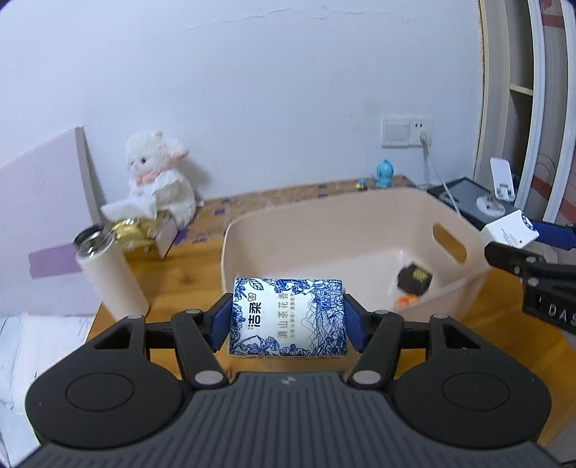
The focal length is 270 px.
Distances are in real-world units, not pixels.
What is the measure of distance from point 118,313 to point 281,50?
2.026 feet

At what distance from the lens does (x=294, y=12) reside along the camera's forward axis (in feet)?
1.511

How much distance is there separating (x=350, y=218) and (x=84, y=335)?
800 mm

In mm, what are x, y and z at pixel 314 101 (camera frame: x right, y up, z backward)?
(65, 321, -593)

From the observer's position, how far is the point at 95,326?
34.4 cm

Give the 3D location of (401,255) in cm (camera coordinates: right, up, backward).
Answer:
(19.1, -3.6, -42.0)

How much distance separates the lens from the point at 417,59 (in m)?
0.547

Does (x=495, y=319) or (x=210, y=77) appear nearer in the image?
(x=495, y=319)

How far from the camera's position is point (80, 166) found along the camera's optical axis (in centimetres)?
51.3

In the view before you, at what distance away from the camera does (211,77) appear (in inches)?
20.60

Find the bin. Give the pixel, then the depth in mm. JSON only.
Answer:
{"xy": [324, 230], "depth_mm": 392}

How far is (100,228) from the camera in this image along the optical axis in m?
0.298

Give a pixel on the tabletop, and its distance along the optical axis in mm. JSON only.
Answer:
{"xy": [187, 266], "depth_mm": 464}

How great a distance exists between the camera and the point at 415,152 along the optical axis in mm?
700

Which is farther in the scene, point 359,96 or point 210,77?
point 359,96

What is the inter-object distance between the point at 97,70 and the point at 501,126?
1.220m

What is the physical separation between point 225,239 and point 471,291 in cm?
28.2

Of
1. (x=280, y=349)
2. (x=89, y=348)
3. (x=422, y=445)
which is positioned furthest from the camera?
(x=280, y=349)

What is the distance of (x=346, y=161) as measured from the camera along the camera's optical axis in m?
0.691
